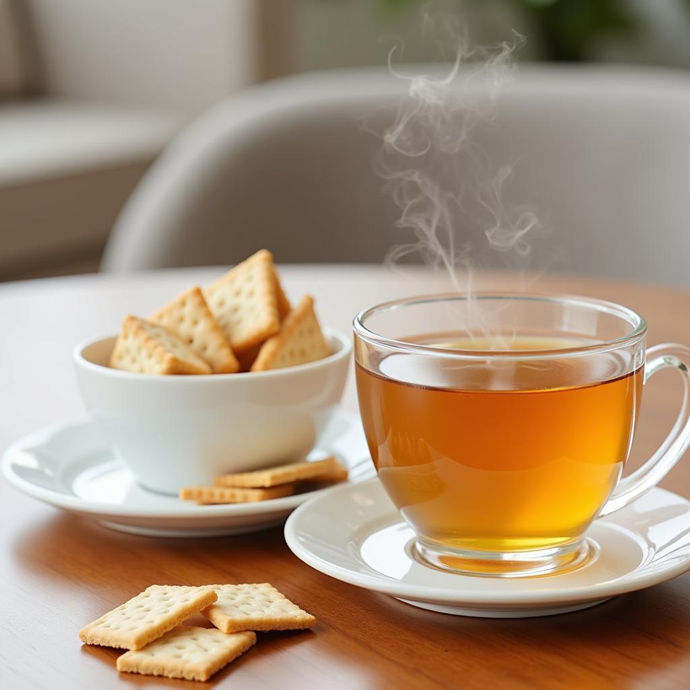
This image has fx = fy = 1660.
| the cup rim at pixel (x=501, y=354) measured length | 0.102 meters |
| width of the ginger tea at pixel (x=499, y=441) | 0.089 meters |
